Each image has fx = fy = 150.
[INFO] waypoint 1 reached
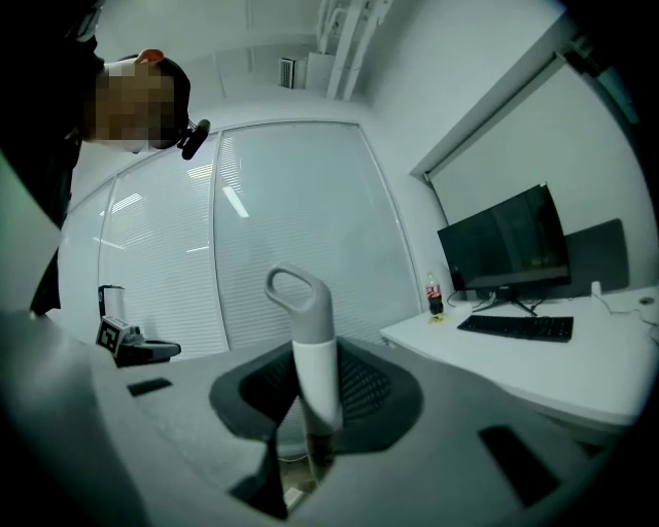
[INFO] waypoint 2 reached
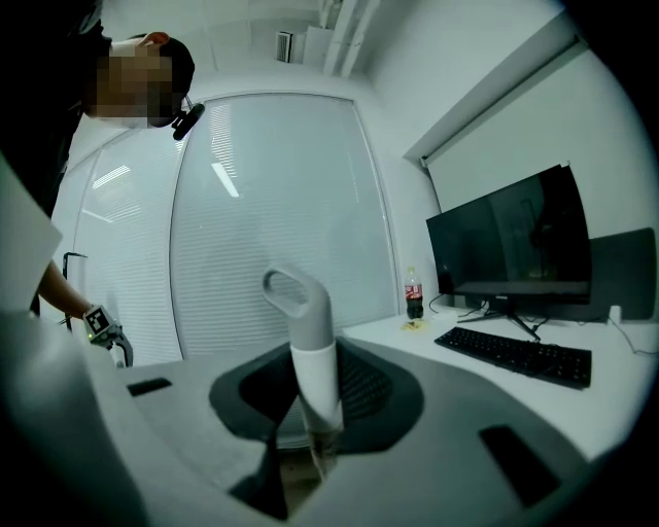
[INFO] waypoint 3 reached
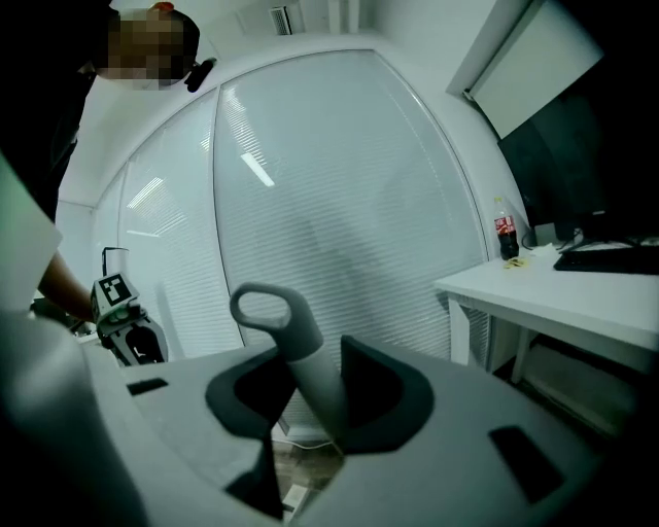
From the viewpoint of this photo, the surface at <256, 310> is 581 millimetres away.
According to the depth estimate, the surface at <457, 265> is 535 millimetres from the camera.
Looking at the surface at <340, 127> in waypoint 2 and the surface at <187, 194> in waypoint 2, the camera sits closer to the surface at <187, 194> in waypoint 2.
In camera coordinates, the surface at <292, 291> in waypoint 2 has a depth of 682 millimetres.
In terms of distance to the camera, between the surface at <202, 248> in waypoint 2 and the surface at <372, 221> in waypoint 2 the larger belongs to the surface at <372, 221> in waypoint 2.
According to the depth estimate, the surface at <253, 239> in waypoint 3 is 586 millimetres from the camera.
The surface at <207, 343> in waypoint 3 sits 597 millimetres from the camera.
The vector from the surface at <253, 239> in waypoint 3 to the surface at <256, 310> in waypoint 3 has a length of 285 millimetres.
